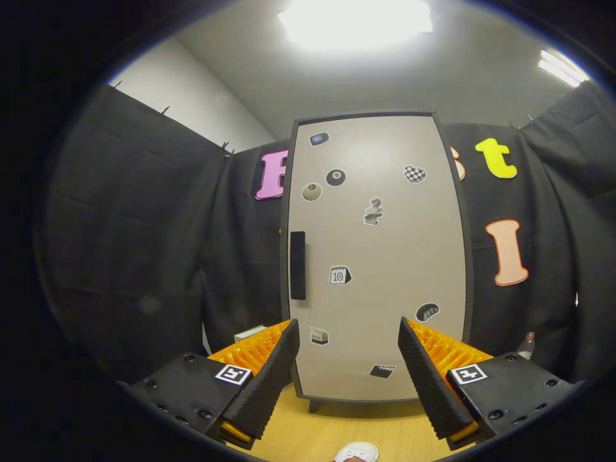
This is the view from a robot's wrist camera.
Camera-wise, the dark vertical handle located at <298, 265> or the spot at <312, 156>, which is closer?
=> the dark vertical handle located at <298, 265>
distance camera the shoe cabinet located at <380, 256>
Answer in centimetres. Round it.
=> about 36 cm
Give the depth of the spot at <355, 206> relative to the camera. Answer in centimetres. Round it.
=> about 40 cm
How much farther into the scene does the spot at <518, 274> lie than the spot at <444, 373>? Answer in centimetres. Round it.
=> about 46 cm
